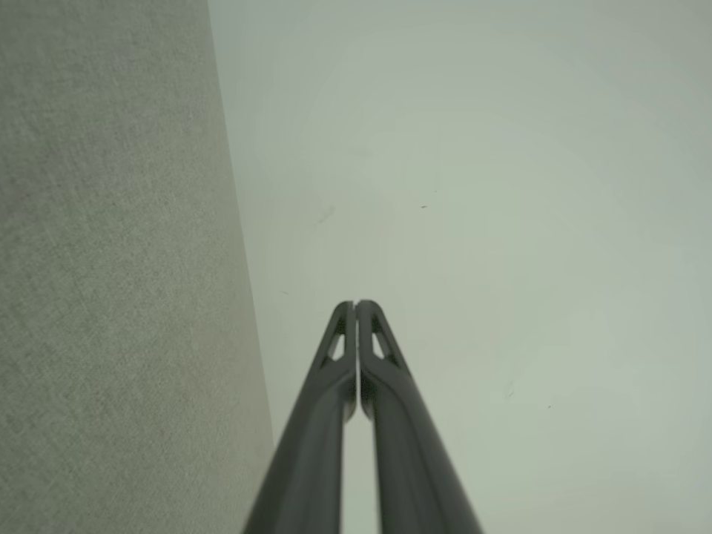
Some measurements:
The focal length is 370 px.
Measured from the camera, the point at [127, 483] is 7.2 inches away.
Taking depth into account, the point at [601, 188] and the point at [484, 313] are 10.8 inches apart.
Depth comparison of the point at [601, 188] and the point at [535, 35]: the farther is the point at [601, 188].
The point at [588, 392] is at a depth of 29.8 inches.
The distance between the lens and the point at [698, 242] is 22.2 inches.
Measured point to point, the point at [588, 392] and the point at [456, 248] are 17.6 inches apart.
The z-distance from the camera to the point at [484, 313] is 26.6 inches.
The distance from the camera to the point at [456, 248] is 24.3 inches.
